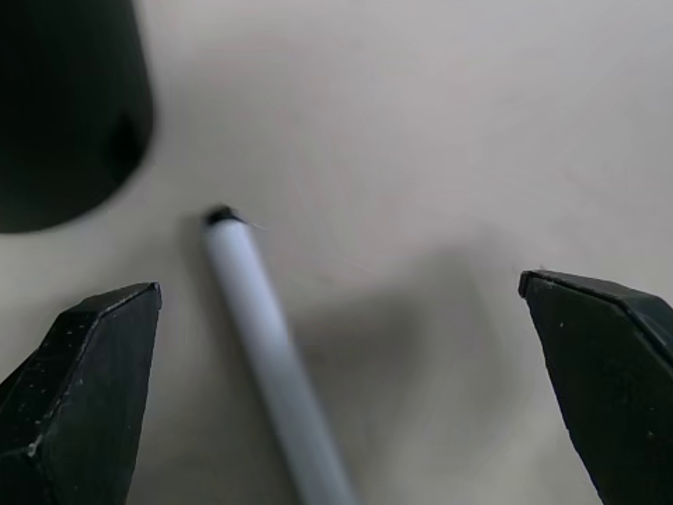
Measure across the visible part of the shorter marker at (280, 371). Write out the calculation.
Physical size: about 1.1 cm
Edges: (255, 382), (303, 363)
Apparent size = sqrt((303 - 255)^2 + (382 - 363)^2) = 52 px
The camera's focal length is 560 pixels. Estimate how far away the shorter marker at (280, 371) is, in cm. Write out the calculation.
Distance = focal length * physical size / apparent size = 560 * 1.1 / 52 = 11.8 cm
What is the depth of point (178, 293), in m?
0.12
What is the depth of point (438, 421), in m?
0.11
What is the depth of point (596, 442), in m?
0.08
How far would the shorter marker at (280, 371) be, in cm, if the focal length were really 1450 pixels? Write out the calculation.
Distance = focal length * physical size / apparent size = 1450 * 1.1 / 52 = 30.7 cm
